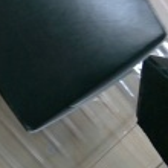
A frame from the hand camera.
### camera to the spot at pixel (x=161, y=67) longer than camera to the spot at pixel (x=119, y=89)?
no

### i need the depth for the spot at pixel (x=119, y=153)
0.165 m

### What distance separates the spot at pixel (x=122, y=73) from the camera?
0.117 m

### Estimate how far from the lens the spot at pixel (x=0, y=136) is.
0.145 m

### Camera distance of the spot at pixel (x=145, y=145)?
0.169 m

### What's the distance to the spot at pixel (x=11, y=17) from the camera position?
0.093 m

